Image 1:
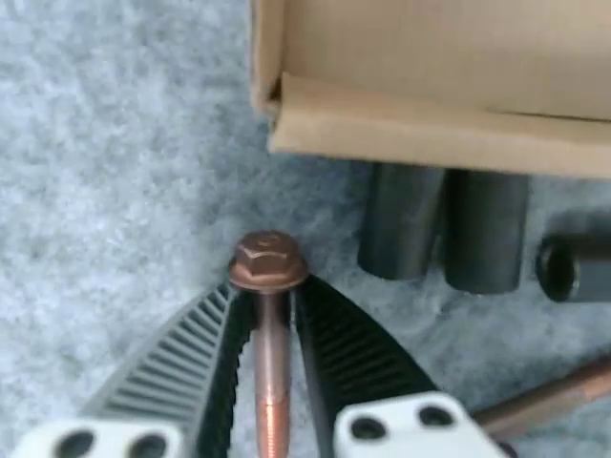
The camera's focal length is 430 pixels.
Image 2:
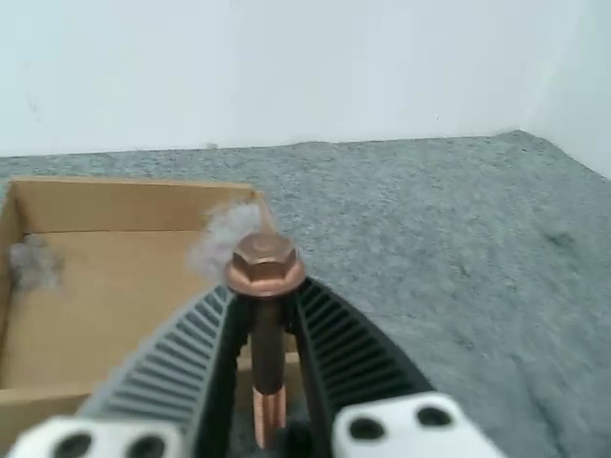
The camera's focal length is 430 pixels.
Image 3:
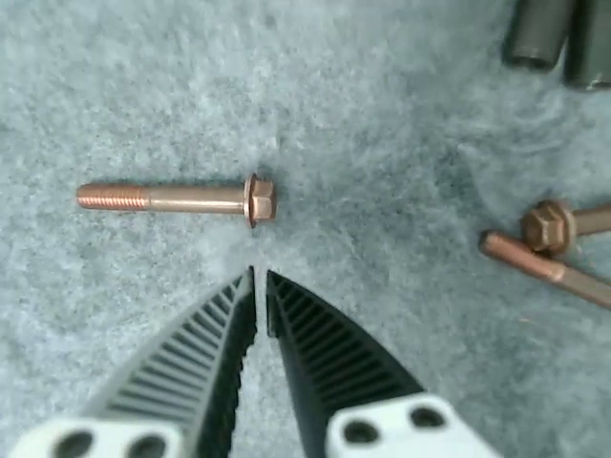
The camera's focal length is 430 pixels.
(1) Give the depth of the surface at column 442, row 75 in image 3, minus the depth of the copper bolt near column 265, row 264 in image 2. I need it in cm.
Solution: 4.3
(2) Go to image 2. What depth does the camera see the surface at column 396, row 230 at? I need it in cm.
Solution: 36.8
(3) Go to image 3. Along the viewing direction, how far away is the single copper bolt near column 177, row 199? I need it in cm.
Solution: 15.9
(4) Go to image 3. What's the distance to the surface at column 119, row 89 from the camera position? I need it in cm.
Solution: 16.0
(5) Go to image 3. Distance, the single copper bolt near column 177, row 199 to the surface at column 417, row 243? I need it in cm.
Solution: 9.2
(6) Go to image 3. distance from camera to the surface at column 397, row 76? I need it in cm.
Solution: 16.1
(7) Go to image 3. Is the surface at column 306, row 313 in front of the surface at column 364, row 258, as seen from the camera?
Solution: yes
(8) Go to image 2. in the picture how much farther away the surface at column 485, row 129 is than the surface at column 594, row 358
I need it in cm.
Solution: 29.9
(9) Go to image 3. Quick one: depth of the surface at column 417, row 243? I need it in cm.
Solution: 16.5
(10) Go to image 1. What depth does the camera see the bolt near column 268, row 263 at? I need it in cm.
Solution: 11.1
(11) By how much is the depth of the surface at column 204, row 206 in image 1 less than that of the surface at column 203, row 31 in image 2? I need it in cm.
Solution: 24.3
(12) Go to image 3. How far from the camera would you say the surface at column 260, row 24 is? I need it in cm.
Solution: 15.9
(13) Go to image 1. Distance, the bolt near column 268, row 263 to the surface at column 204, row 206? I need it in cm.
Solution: 2.3
